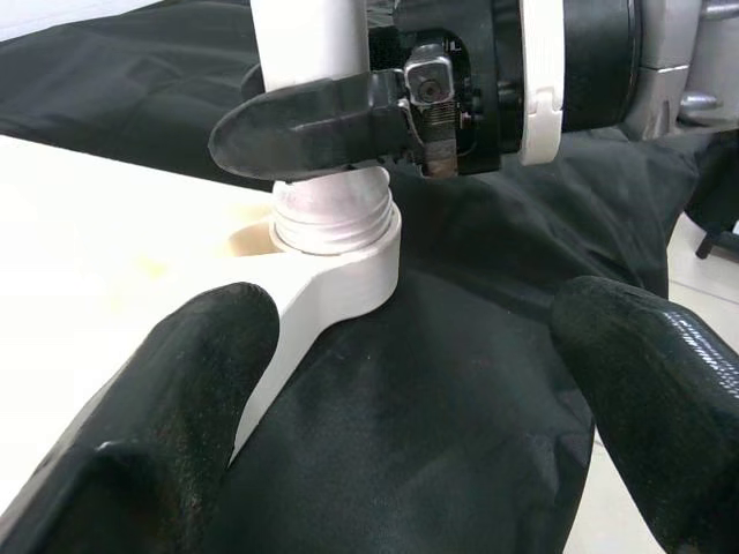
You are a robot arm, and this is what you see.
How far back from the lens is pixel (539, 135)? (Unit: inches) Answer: about 5 in
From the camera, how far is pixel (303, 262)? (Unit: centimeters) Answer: about 17 cm
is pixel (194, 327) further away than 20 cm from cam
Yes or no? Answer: no
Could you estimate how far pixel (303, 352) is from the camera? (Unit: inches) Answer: about 7 in
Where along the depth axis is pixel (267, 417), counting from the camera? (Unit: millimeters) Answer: about 161 mm
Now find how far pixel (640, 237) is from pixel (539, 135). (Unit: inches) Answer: about 5 in
